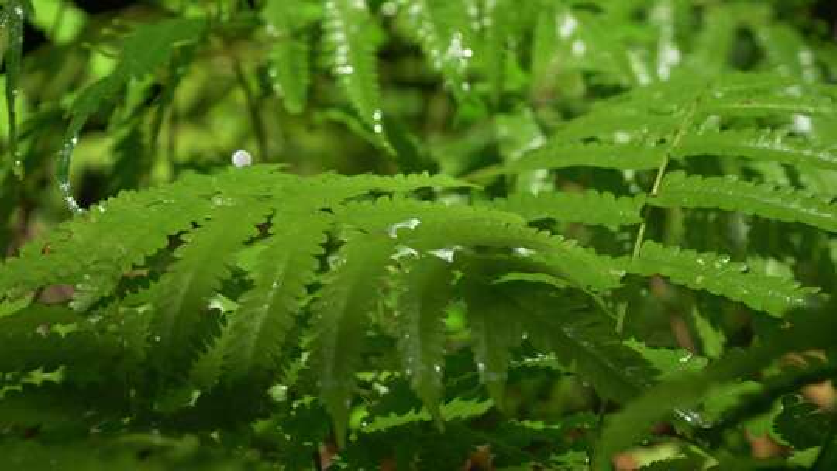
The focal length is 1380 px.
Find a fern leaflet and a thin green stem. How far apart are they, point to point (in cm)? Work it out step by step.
Fern leaflet: pixel (347, 319), depth ≈ 38.6 cm
Thin green stem: pixel (654, 194), depth ≈ 49.0 cm
Gap in the image plane ≈ 11.0 cm
Depth gap = 49.0 − 38.6 = 10.4 cm
Total distance = √(gap in the image plane² + depth gap²) = √(11.0² + 10.4²) = 15.1 cm
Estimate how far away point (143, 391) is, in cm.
39.7
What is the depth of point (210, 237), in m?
0.416
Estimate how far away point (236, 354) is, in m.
0.390
